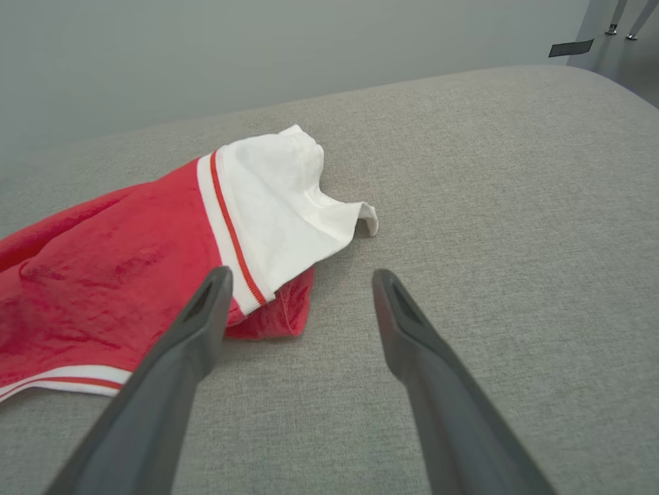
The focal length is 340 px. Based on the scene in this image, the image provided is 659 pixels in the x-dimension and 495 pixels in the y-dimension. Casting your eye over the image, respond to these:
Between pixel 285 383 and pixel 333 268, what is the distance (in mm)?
77

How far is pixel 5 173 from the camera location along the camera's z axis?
34.3 cm

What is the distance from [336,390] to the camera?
174 millimetres

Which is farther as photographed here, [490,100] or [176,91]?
[176,91]

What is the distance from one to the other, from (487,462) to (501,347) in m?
0.142

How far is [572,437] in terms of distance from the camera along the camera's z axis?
0.161 m

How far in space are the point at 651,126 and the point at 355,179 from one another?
263mm

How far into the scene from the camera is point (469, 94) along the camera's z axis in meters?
0.358

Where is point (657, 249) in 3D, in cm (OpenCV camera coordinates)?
(20.0, 0.1, 22.1)

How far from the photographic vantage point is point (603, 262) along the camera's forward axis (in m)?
0.215

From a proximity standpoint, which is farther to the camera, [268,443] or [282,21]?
[282,21]

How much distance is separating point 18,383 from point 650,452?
33.1 centimetres

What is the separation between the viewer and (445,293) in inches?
8.06

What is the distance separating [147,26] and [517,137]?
53.6 centimetres

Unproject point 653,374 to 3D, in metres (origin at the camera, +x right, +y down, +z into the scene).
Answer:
(0.158, 0.062, 0.176)

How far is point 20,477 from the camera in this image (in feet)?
0.504

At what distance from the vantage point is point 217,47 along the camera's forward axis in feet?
1.702

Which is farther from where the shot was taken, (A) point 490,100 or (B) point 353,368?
(A) point 490,100

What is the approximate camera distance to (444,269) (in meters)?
0.215

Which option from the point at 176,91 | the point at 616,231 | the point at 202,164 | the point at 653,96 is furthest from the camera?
the point at 653,96

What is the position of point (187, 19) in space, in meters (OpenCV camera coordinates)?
(-0.216, -0.349, 0.483)

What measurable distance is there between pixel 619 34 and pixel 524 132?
1.757m

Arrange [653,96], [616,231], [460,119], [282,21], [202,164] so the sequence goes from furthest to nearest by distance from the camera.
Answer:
[653,96] > [282,21] > [460,119] > [616,231] > [202,164]
